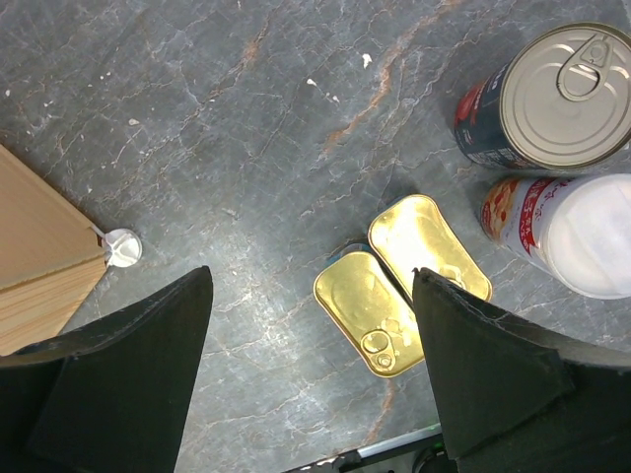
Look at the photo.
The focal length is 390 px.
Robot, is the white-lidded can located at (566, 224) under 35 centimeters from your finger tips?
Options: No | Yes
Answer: Yes
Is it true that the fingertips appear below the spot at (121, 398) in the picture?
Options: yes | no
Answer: no
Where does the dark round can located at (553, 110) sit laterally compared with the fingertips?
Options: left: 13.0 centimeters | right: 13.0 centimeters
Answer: right: 13.0 centimeters
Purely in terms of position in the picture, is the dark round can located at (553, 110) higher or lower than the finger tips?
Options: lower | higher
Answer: higher
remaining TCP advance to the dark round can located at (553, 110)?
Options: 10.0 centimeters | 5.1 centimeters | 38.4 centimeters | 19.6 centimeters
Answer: 10.0 centimeters
